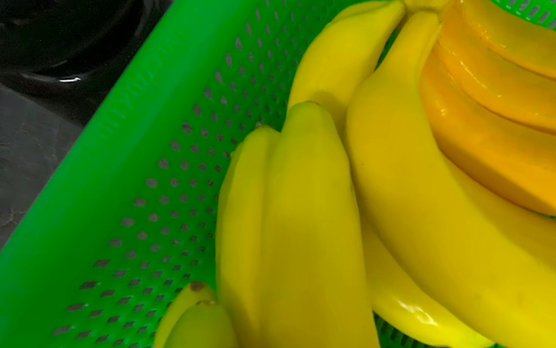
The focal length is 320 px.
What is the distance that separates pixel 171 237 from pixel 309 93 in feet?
0.261

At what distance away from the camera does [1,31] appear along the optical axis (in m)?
0.127

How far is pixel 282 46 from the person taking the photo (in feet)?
0.499

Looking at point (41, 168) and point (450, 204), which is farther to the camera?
point (41, 168)

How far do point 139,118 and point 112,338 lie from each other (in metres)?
0.086

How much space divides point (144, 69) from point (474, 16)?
0.173 m

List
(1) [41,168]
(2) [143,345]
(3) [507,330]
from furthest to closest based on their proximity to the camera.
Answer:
(1) [41,168] → (2) [143,345] → (3) [507,330]

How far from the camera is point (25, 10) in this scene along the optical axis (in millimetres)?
124

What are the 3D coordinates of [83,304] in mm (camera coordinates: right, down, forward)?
(-63, 41, 118)

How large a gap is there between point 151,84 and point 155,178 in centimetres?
3.0

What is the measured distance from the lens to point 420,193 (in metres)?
0.105

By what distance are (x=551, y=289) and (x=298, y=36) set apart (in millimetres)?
142

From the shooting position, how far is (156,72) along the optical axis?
109 millimetres

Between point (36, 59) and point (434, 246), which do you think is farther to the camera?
point (36, 59)

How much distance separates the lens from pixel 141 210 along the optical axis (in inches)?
4.82

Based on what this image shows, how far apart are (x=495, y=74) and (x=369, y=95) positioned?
3.89 inches

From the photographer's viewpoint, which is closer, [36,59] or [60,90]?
[36,59]

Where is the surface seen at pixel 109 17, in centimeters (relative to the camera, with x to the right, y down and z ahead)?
(-6.2, -5.6, 13.8)

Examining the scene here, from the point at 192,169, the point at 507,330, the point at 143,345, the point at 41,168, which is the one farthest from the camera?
the point at 41,168

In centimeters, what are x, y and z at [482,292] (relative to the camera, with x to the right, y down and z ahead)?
(6.8, 3.7, 9.7)

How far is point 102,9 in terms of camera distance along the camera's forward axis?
0.135 metres

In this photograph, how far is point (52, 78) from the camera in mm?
163

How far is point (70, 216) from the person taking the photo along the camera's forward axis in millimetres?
103
